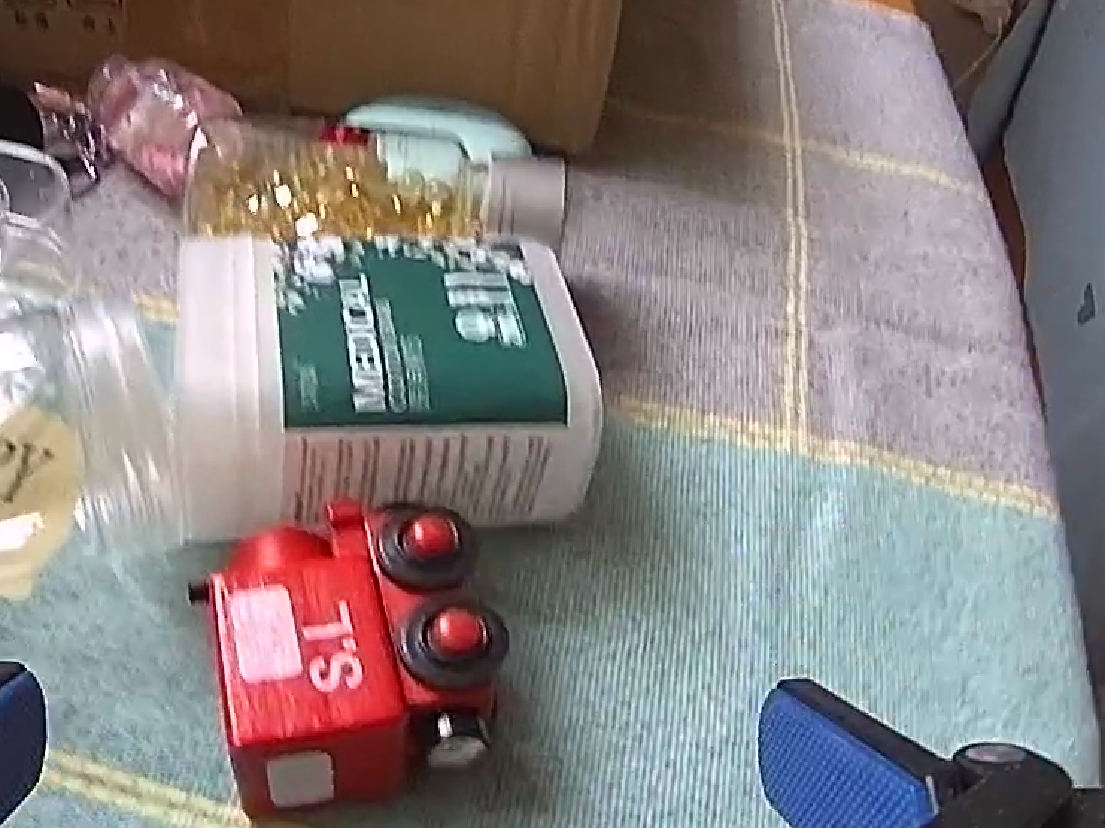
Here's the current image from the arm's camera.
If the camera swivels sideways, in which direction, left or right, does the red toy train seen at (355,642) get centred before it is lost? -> left
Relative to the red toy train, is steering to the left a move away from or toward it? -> toward
